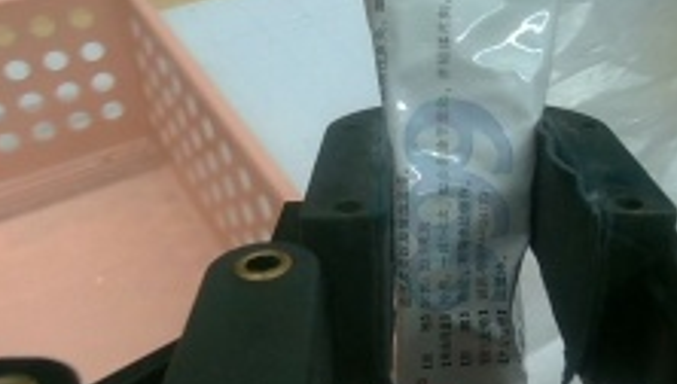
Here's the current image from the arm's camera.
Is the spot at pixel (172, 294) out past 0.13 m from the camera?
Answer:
yes
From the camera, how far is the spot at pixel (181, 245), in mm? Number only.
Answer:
292
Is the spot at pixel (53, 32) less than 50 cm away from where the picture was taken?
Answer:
yes
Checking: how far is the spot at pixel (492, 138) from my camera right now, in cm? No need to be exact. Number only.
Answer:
9
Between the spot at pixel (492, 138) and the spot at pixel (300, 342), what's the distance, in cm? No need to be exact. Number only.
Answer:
4
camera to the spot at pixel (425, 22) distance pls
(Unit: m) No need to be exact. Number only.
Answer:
0.09
